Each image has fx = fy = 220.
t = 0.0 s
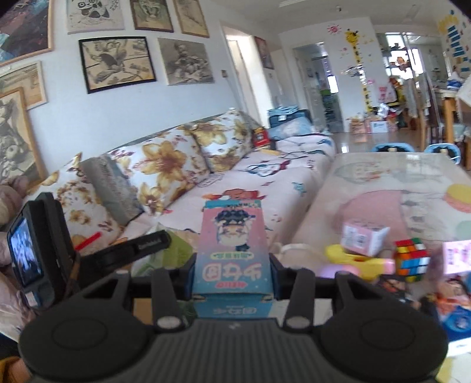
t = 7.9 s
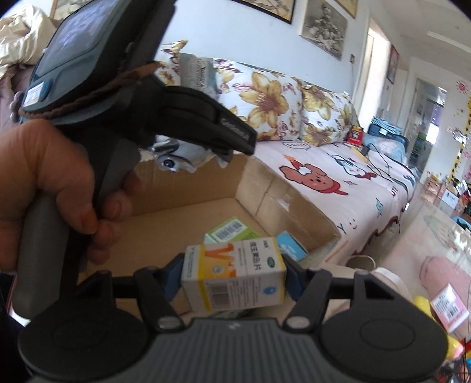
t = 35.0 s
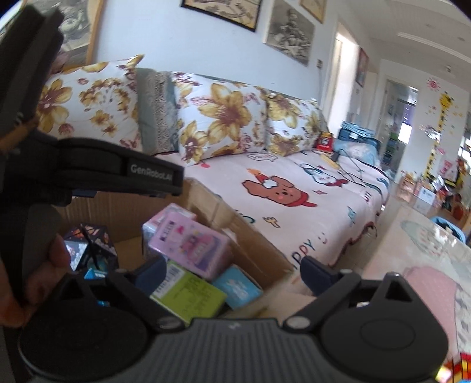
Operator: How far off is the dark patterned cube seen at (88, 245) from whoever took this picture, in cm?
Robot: About 17.7 cm from the camera.
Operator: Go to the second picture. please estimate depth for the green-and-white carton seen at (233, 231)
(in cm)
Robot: I'd say 22.0 cm.
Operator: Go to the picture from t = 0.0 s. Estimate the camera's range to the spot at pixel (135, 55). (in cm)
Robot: About 104.1 cm.
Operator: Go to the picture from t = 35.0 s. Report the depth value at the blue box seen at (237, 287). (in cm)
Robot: About 19.5 cm from the camera.
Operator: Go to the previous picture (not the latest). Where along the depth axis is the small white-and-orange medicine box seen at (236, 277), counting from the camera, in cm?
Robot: Approximately 10.6 cm.
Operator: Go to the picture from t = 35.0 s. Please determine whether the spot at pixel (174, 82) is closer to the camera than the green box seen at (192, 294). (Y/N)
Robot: N
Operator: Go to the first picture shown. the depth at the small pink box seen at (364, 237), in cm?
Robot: The camera is 29.0 cm from the small pink box seen at (364, 237).
